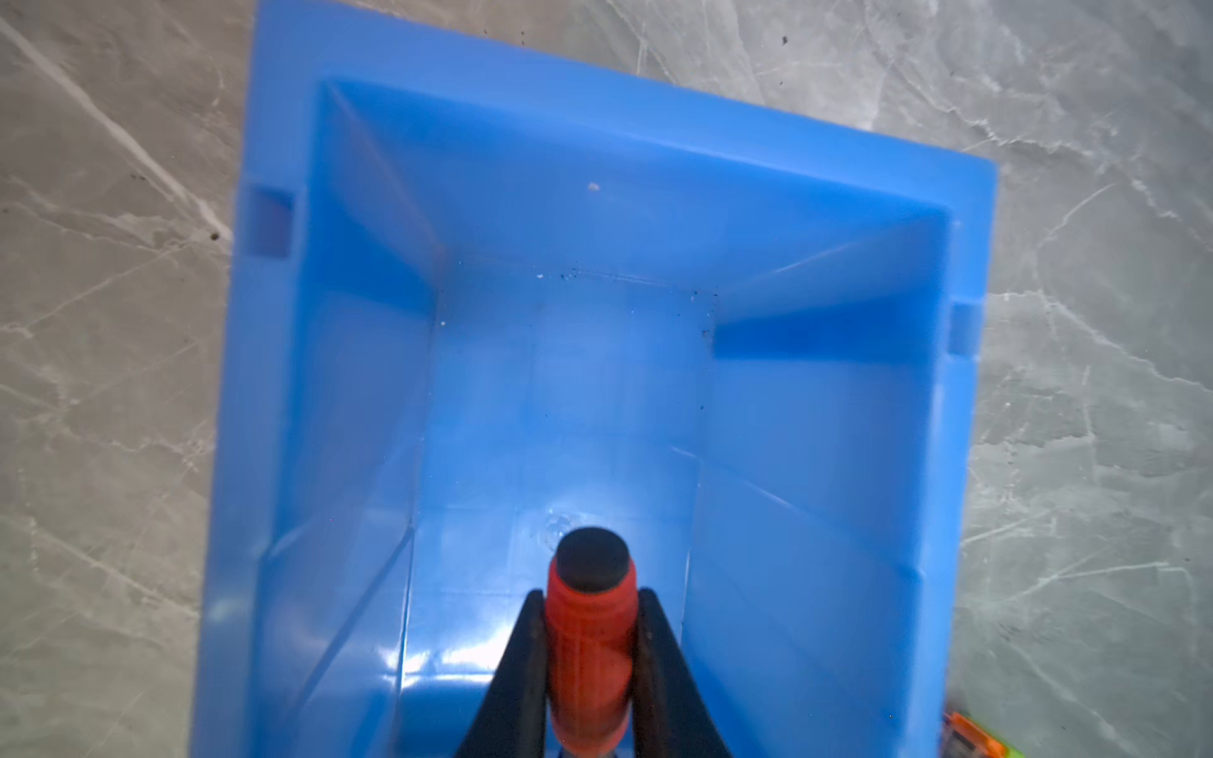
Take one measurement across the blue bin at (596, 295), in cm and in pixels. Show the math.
Real size ≈ 15.7 cm
Edges: (223, 376), (966, 449)
Apparent size = √((966 − 223)² + (449 − 376)²) = 747 px
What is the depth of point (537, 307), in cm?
18.8
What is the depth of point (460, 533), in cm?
18.7
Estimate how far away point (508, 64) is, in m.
0.080
